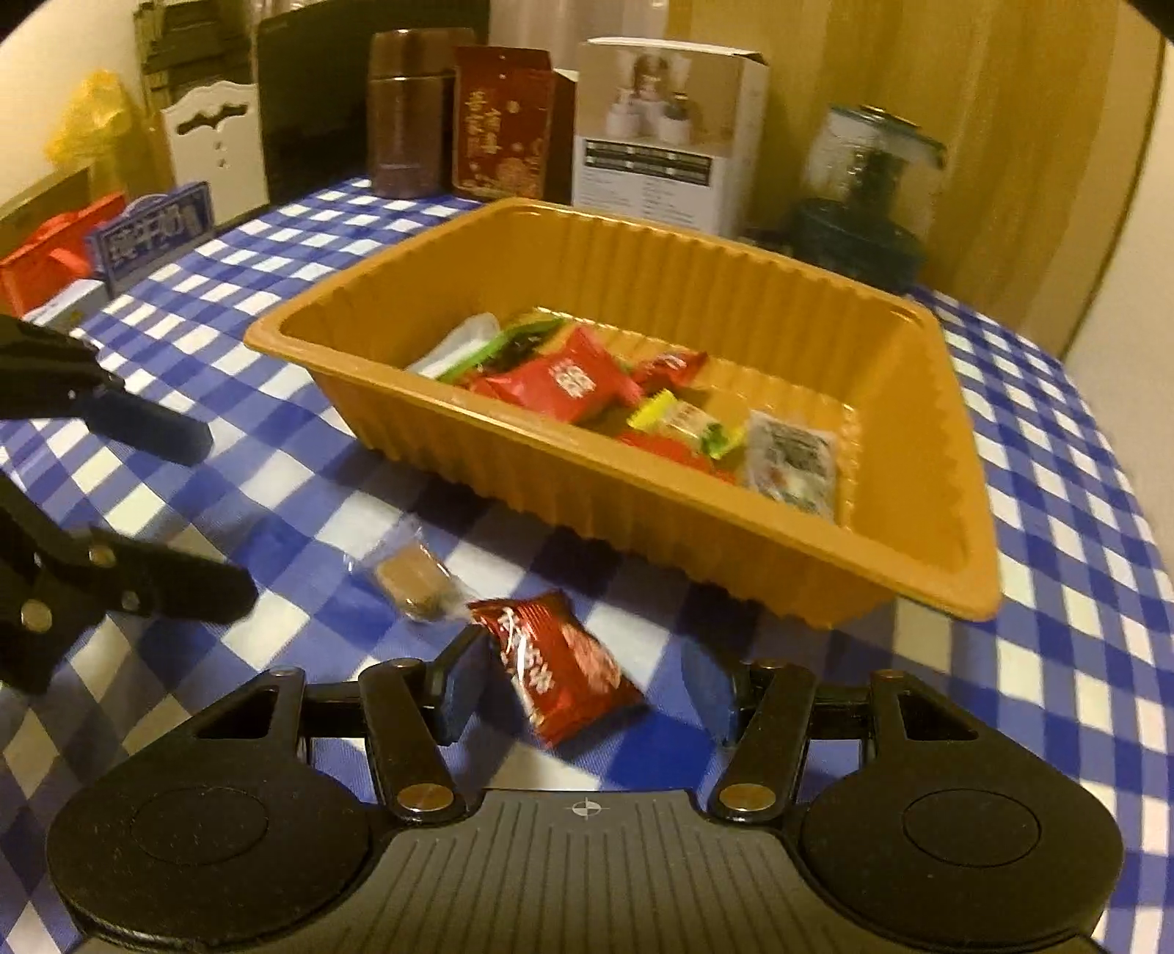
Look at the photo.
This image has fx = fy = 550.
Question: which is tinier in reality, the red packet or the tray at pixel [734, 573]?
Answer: the red packet

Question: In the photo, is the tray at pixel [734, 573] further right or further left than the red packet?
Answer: right

